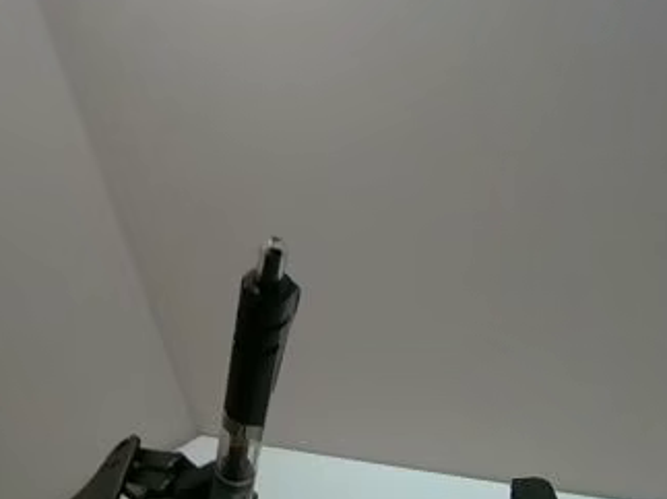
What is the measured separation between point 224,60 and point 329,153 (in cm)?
14.0

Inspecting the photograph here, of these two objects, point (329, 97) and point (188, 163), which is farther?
point (188, 163)

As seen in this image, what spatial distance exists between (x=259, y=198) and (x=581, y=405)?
1.186 ft

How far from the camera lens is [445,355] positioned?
2.387ft

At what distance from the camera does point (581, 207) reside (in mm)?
584

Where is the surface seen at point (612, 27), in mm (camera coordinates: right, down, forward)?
(177, -141, 522)

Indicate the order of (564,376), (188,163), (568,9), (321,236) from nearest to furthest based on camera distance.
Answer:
1. (568,9)
2. (564,376)
3. (321,236)
4. (188,163)

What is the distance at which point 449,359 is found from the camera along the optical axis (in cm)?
72.8

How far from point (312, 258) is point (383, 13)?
0.841 ft

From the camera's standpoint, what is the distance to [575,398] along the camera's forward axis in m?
0.651

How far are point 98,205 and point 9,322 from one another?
167mm

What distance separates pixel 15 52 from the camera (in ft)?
2.813

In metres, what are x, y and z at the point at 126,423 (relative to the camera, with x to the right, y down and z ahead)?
(-0.244, 0.207, 0.953)

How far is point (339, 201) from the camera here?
73.9 centimetres

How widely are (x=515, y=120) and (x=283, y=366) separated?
1.354 ft

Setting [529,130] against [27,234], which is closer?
[529,130]

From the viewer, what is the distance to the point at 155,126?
879mm

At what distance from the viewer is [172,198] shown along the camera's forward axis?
91.3 centimetres

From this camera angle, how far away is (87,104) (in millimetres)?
953

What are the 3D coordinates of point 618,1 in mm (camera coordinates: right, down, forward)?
(178, -155, 512)

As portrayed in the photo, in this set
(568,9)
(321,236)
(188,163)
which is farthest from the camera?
(188,163)

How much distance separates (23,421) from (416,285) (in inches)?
17.92

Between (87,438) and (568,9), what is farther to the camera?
(87,438)
